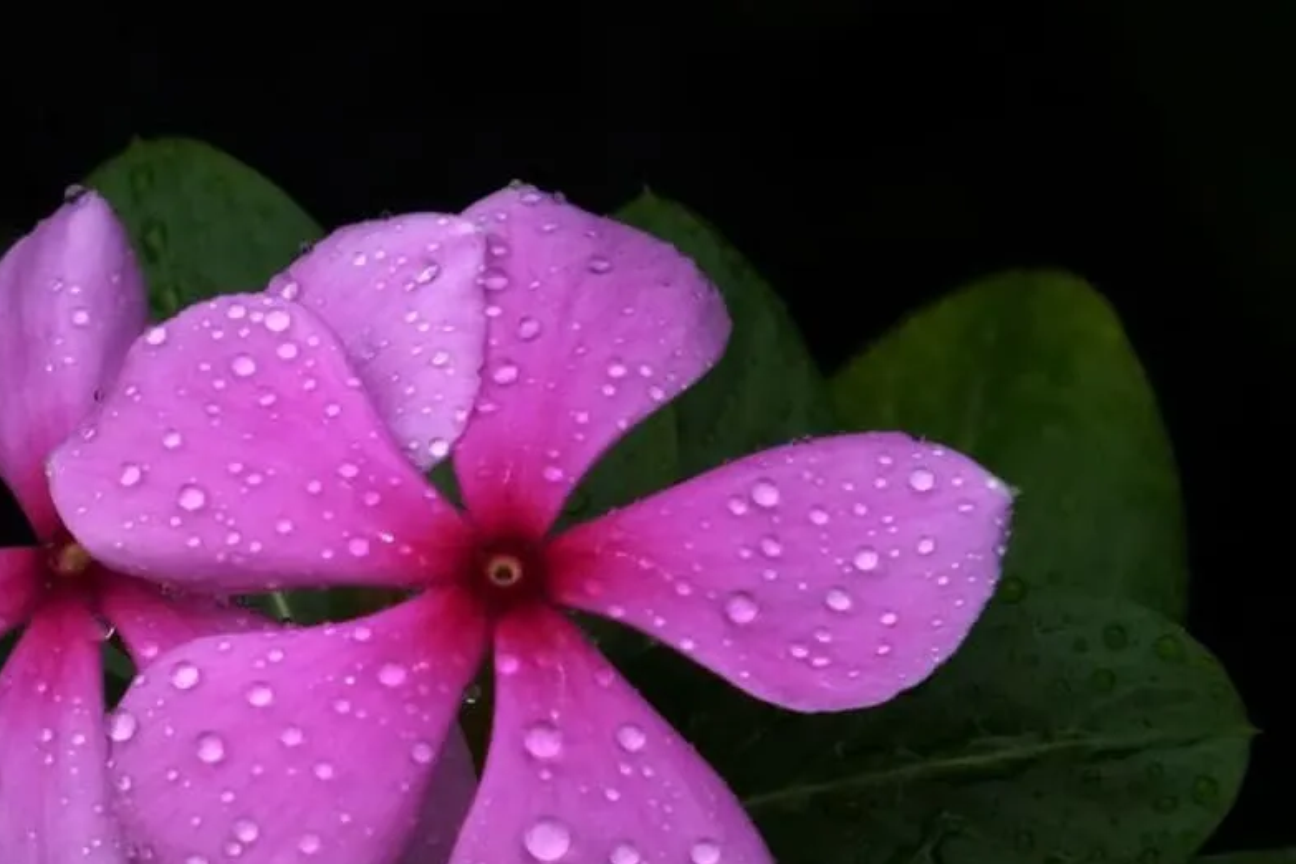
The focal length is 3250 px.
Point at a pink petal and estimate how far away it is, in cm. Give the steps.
Pixel: (803, 568)
Opposite edges: (553, 585), (1002, 548)
Apparent size = sqrt((1002 - 553)^2 + (585 - 548)^2) = 451 px
Physical size ≈ 2.0 cm
Depth = focal length * physical size / apparent size = 3250 * 2.0 / 451 = 14.4 cm
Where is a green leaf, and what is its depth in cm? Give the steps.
Pixel: (977, 783)
Opposite edges: (762, 830), (1250, 729)
Apparent size = sqrt((1250 - 762)^2 + (830 - 729)^2) = 498 px
Physical size ≈ 2.5 cm
Depth = focal length * physical size / apparent size = 3250 * 2.5 / 498 = 16.3 cm
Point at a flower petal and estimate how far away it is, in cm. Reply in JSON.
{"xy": [24, 844], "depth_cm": 15.2}
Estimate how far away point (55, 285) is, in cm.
16.1
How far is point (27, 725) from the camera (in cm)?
15.5
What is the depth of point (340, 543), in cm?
15.0
